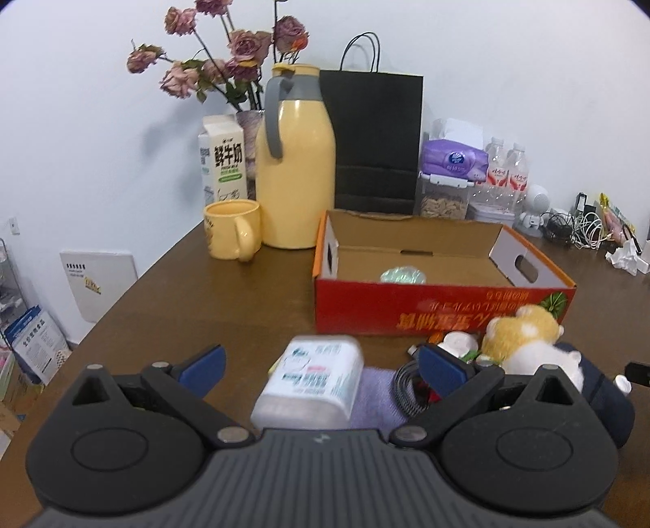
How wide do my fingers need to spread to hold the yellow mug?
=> around 0.092 metres
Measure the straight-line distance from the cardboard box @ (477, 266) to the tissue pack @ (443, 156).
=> around 0.226 metres
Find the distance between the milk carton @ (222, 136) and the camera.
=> around 0.503 metres
